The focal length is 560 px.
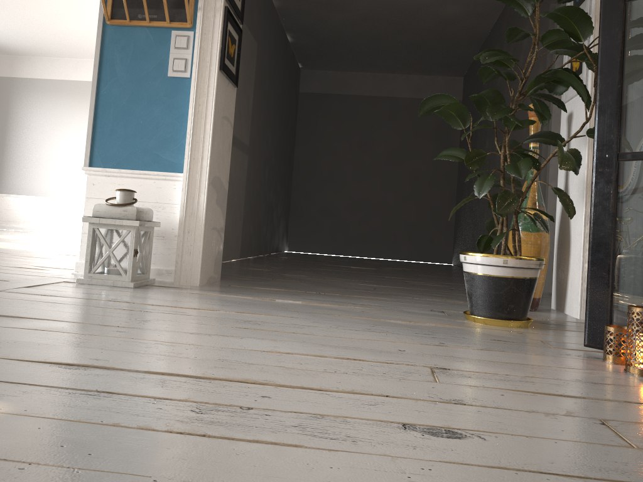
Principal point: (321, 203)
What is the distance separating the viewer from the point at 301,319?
2.09 meters

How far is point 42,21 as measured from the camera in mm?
7765

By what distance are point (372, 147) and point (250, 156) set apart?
11.4ft

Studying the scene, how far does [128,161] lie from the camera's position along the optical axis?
305 cm

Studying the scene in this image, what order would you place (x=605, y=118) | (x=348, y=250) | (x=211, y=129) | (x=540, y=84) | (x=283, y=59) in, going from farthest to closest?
(x=348, y=250), (x=283, y=59), (x=211, y=129), (x=540, y=84), (x=605, y=118)

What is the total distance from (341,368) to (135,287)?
1613 millimetres

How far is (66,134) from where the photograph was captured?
31.0 feet

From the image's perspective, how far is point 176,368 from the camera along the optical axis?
1.24 metres

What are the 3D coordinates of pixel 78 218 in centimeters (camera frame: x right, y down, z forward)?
(-408, 26, 932)

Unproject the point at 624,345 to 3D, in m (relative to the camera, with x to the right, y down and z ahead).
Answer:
(0.91, 0.43, 1.67)

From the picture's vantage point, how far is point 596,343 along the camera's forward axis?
1.86m

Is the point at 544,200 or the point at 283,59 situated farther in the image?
the point at 283,59

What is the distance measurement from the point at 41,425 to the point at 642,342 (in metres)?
1.57

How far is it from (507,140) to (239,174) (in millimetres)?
3488

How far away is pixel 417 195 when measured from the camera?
349 inches

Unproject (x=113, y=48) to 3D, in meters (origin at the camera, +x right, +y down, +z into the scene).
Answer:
(-1.16, -0.86, 3.10)

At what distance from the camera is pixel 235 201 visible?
538 cm

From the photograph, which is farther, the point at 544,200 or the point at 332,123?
the point at 332,123

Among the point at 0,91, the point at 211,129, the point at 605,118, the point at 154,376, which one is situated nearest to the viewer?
the point at 154,376

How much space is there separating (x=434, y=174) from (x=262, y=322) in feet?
23.7

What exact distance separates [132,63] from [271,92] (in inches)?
149

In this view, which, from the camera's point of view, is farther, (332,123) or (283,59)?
(332,123)

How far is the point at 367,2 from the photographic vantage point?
636 centimetres
